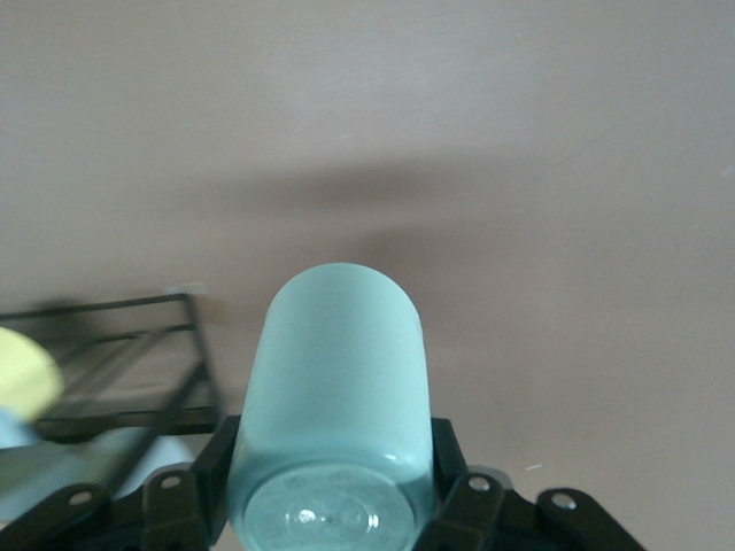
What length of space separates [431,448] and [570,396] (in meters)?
0.314

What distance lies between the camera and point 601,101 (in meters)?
0.316

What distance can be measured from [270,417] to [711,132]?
1.212ft

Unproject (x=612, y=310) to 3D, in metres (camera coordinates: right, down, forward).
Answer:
(0.203, 0.028, 0.369)

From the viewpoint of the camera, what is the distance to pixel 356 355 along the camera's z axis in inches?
5.76

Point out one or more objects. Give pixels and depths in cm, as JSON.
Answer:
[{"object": "green cup", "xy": [333, 369], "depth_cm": 14.0}, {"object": "rack", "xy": [126, 369], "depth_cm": 39.0}]

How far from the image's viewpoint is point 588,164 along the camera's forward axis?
13.02 inches

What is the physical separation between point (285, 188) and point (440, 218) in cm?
12.2

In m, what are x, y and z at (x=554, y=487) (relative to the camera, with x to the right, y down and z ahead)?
(0.185, 0.212, 0.444)

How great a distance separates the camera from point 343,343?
15.1 centimetres

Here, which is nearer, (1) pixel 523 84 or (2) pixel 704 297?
(1) pixel 523 84

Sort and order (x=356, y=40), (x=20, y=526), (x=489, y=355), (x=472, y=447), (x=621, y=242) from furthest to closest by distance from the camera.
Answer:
(x=472, y=447) → (x=489, y=355) → (x=621, y=242) → (x=356, y=40) → (x=20, y=526)

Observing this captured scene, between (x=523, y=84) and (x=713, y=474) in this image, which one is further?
(x=713, y=474)

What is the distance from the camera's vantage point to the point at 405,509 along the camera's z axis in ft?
0.403

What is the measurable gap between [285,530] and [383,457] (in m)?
0.036

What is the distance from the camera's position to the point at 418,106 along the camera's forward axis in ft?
1.048

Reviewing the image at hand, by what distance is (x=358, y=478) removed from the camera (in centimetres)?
11.8

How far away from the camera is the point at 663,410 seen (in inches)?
15.78
